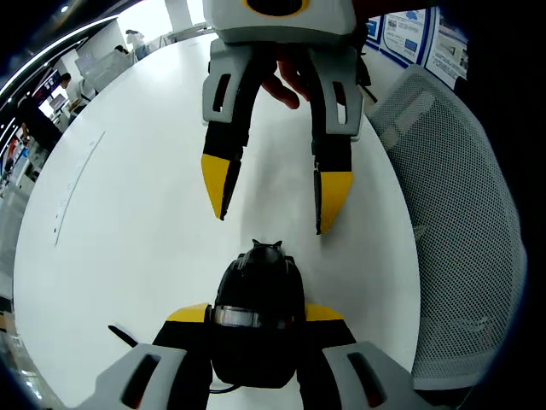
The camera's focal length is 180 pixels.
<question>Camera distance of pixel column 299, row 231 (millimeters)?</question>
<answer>about 174 mm</answer>
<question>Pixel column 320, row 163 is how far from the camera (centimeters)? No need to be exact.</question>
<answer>about 11 cm</answer>
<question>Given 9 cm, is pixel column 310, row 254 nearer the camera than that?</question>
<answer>no</answer>
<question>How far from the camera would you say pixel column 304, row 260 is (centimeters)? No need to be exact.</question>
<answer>about 16 cm</answer>
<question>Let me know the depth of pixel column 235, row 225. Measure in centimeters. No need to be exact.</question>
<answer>about 18 cm</answer>
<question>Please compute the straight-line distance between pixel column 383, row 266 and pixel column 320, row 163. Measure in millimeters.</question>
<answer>about 132 mm</answer>
